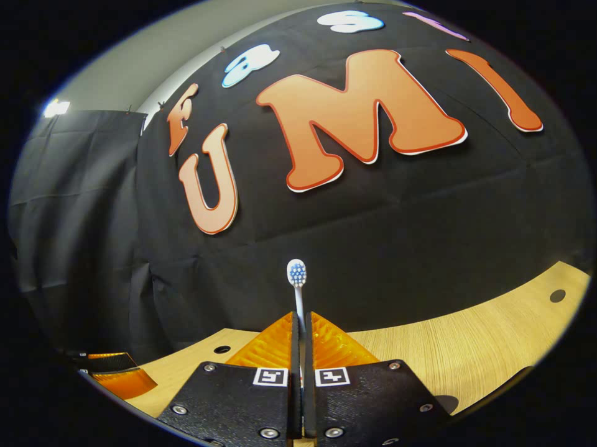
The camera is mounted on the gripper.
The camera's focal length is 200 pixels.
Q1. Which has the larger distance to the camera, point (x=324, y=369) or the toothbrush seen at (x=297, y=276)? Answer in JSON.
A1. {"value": "toothbrush seen at (x=297, y=276)"}

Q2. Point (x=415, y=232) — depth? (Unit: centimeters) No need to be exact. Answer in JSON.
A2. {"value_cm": 28}

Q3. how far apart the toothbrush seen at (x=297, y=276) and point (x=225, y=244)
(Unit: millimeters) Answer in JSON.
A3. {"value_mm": 379}

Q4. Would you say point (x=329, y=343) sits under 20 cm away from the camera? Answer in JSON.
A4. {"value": true}

